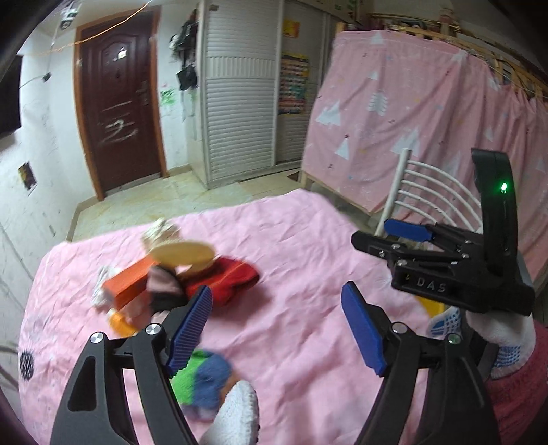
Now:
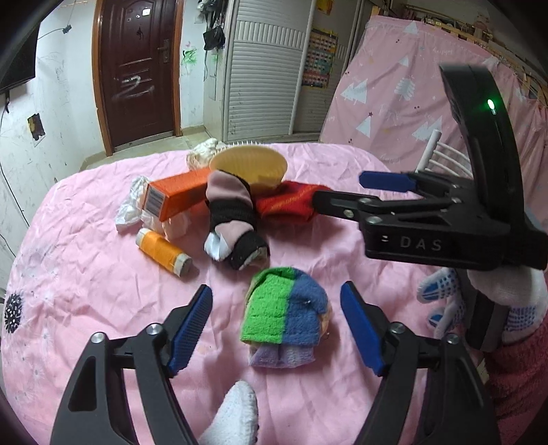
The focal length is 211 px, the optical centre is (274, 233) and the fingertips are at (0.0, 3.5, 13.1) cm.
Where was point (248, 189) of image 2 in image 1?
[178, 279]
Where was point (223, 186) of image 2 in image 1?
[157, 280]
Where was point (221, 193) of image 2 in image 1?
[156, 286]
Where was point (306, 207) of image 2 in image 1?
[222, 293]
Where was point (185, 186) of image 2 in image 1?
[131, 280]
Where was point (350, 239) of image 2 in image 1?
[273, 313]
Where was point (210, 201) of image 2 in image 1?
[149, 292]
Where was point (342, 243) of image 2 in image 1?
[265, 317]
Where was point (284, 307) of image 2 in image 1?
[192, 381]
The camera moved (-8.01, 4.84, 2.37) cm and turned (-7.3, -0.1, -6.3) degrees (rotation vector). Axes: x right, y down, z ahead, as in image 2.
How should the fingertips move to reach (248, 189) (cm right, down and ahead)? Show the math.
Same point in image 1: (178, 279)
Lens distortion: too large to triangulate
Depth by eye ≈ 17.6 cm
Right of the camera ≈ -2.3 cm
Down from the camera ≈ -3.8 cm
Offset = (right, down, depth) − fingertips = (-2.3, -3.8, 17.6) − (0.0, 3.5, 13.1) = (-2.3, -7.3, 4.5) cm
Between the fingers? no
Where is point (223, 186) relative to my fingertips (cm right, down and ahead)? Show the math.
Same point in image 1: (157, 280)
Lens distortion: too large to triangulate
Depth by eye ≈ 16.5 cm
Right of the camera ≈ -4.2 cm
Down from the camera ≈ -3.8 cm
Offset = (right, down, depth) − fingertips = (-4.2, -3.8, 16.5) − (0.0, 3.5, 13.1) = (-4.2, -7.3, 3.4) cm
Between the fingers? no
